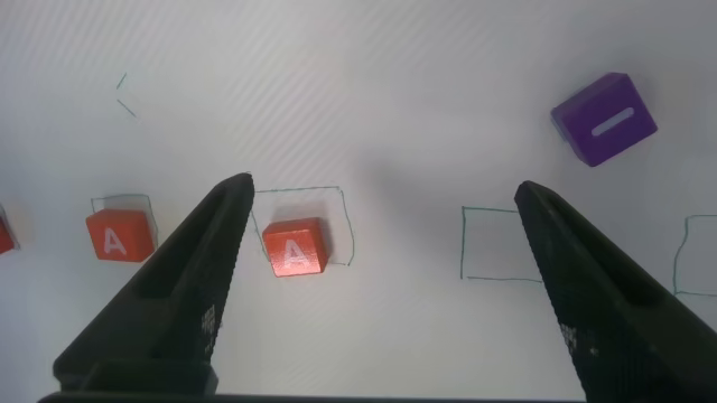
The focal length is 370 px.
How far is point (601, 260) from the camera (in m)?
0.09
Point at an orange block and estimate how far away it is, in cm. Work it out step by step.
Position in the image: (295, 245)
Endpoints: (266, 251), (324, 244)
Size in pixels = √((324 - 266)² + (251 - 244)²) = 58 px
Real size ≈ 3.3 cm
Distance from the camera = focal length × real size / size in pixels = 370 × 3.3 / 58 = 21.1 cm
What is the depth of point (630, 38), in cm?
15.8
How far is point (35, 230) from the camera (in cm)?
24.6
